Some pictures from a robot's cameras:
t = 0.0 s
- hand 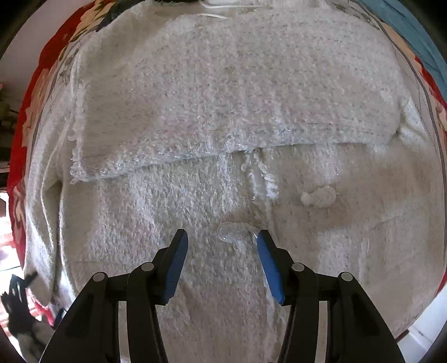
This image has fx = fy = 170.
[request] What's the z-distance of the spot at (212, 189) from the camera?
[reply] 11.7 centimetres.
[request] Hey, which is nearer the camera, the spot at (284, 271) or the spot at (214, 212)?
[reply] The spot at (284, 271).
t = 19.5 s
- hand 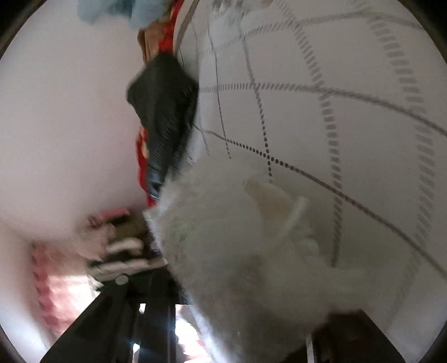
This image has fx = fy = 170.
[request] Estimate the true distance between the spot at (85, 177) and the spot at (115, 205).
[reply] 50.0 centimetres.
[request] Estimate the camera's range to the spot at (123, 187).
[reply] 133.6 centimetres.
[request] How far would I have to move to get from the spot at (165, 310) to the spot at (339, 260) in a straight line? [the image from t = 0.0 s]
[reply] 14.5 centimetres.
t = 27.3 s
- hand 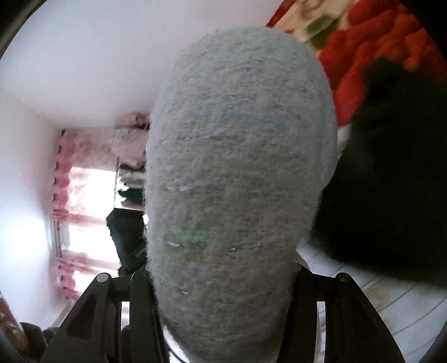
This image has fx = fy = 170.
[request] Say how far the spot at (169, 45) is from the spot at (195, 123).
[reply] 82.2 centimetres.
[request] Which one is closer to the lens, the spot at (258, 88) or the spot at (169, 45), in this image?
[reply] The spot at (258, 88).
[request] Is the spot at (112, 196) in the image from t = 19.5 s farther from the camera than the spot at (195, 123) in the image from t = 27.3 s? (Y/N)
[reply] Y.
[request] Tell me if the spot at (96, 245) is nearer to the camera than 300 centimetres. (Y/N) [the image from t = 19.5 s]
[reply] Y.
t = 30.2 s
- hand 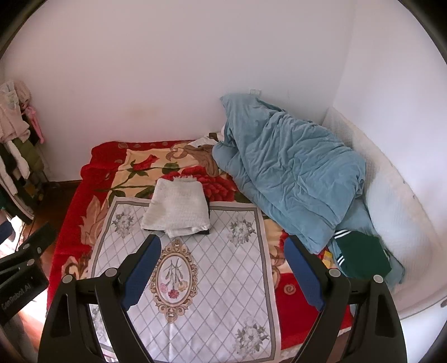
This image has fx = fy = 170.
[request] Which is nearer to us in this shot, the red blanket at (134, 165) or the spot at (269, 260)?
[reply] The spot at (269, 260).
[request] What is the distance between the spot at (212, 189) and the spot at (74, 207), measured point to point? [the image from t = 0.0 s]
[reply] 13.8 centimetres.
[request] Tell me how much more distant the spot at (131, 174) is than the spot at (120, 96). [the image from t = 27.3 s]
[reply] 37.0 centimetres.
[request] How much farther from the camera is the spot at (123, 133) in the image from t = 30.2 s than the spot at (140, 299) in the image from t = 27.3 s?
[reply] 104.1 centimetres.
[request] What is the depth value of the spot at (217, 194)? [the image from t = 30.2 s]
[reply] 92.1 centimetres.
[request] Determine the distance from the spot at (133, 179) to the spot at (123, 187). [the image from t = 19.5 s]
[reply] 13.0 centimetres.
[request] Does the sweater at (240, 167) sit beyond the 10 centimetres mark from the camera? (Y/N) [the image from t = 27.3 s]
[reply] N.
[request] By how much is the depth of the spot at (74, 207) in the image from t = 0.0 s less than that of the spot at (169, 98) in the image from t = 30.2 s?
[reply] 86.6 centimetres.
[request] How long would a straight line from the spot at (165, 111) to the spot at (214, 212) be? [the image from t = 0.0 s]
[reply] 8.5 centimetres.
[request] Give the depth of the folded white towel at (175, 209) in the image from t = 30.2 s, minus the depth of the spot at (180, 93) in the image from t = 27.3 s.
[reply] 63.6 centimetres.
